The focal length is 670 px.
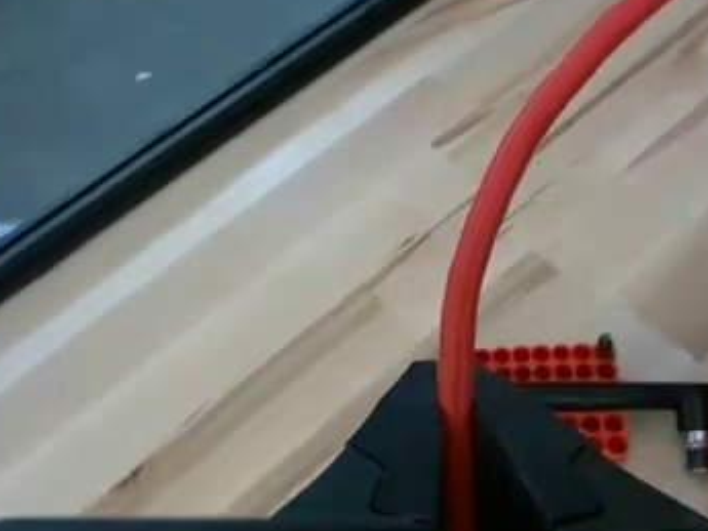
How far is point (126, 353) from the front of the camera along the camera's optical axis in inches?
12.97

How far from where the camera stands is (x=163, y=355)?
32.3 centimetres

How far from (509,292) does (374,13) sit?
21.9 centimetres

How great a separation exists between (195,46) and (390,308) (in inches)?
71.27

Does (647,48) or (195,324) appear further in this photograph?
(647,48)

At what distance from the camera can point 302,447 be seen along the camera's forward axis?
27.9 centimetres

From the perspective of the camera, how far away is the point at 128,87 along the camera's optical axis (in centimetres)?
188.7

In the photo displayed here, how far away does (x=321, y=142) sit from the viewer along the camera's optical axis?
383mm

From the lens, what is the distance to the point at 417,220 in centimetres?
33.4

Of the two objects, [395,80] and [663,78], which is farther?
[395,80]

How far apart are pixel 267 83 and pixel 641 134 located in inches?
8.30

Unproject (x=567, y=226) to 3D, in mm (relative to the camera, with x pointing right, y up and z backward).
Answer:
(100, 18, -311)

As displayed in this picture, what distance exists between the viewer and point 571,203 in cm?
31.8

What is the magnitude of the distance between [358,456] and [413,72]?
0.356 meters

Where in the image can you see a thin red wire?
[518, 173]

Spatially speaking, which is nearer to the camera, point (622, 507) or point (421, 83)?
point (622, 507)

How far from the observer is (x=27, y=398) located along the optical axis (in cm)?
32.8

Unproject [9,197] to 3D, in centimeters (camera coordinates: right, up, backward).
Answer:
(-88.7, 17.4, -172.7)
